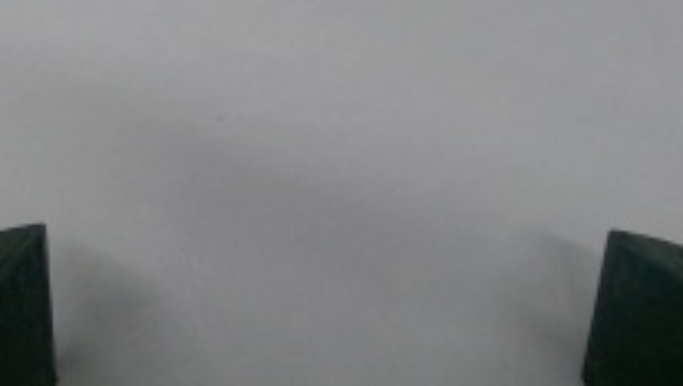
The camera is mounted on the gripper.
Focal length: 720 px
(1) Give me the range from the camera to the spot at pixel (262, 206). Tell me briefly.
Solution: Close to 11.7 cm.
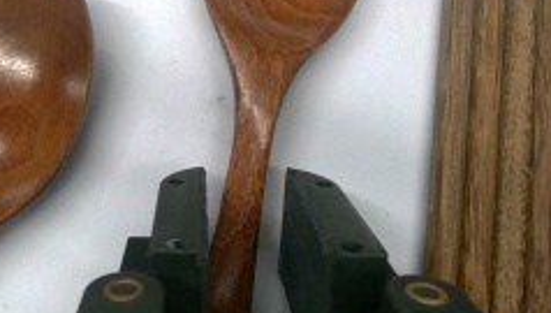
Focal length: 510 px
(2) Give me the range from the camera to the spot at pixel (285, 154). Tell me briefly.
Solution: Close to 12.2 cm.
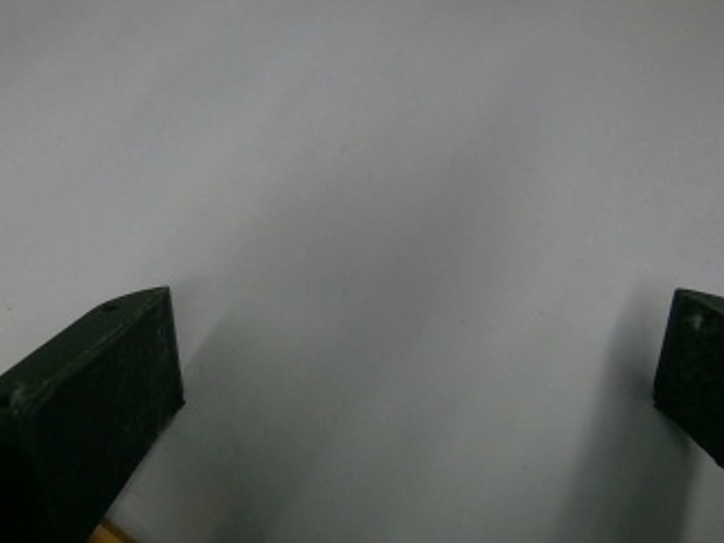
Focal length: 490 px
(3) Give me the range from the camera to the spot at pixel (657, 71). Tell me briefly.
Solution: Close to 12.7 cm.
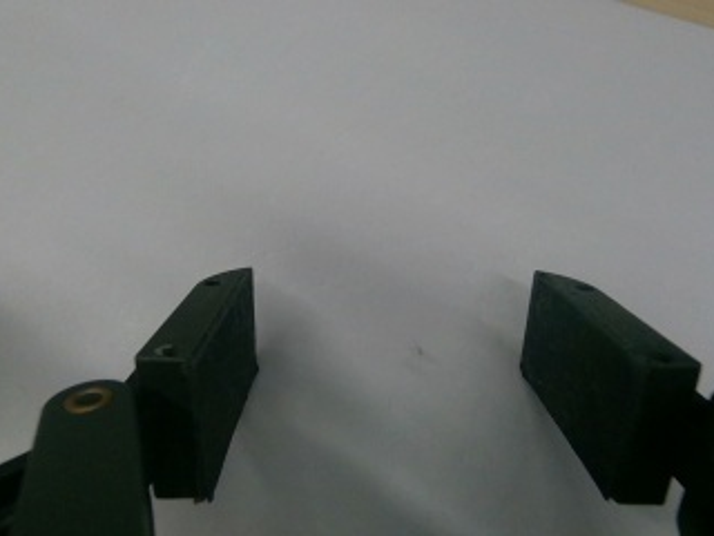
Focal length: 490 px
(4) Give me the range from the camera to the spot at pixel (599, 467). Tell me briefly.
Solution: Close to 7.1 cm.
